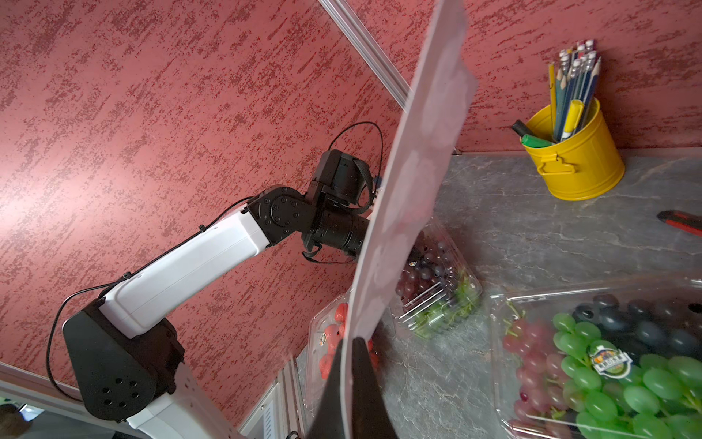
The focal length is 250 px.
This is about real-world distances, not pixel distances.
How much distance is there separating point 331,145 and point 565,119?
0.457 m

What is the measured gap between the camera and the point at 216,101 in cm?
54.3

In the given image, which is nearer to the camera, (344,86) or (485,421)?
(485,421)

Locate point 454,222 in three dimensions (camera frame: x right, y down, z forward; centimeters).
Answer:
(24.2, 1.5, 55.3)

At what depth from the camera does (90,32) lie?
18.01 inches

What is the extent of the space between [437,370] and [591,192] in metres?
0.343

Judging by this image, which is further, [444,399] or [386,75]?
[386,75]

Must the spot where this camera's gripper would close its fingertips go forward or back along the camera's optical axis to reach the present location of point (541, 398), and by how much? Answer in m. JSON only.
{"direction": "forward", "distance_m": 0.154}

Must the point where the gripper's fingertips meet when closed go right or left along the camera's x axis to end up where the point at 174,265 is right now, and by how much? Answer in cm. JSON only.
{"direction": "left", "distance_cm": 19.9}

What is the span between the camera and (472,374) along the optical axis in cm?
35.3

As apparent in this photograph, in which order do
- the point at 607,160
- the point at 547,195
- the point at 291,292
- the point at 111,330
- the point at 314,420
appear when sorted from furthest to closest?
the point at 291,292, the point at 547,195, the point at 607,160, the point at 111,330, the point at 314,420

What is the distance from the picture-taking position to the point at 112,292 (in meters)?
0.268

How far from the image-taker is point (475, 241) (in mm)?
479

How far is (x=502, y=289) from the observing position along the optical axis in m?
0.390

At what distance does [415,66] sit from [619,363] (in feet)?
1.889

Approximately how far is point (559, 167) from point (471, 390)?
0.321 meters

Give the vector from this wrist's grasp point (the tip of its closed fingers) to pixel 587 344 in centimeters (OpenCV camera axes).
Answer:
(22.5, 6.3, 13.6)

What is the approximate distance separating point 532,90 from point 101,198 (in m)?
0.848

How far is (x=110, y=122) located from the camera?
0.491 meters

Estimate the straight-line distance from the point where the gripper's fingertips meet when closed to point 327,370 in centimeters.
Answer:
44.5

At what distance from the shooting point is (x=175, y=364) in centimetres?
32.2

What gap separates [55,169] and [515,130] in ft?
2.740

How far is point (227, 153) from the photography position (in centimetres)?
56.8

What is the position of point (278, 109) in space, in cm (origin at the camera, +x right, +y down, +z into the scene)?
(-16.1, -23.4, 58.5)

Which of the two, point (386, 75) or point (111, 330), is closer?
point (111, 330)

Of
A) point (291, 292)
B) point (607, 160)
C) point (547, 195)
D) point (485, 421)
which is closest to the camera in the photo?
point (485, 421)

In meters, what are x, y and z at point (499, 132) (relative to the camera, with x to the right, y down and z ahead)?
(0.346, -0.173, 0.558)
